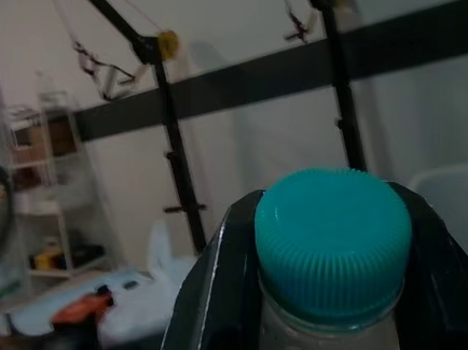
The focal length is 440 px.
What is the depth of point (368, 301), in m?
0.079
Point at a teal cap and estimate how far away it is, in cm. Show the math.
Location: (333, 227)
Endpoints: (322, 324), (339, 169)
Size in the image = √((339 − 322)² + (324 − 169)²) = 156 px
Real size ≈ 2.6 cm
Depth = focal length × real size / size in the image = 440 × 2.6 / 156 = 7.3 cm
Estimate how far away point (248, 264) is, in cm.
7.7
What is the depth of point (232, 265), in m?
0.077
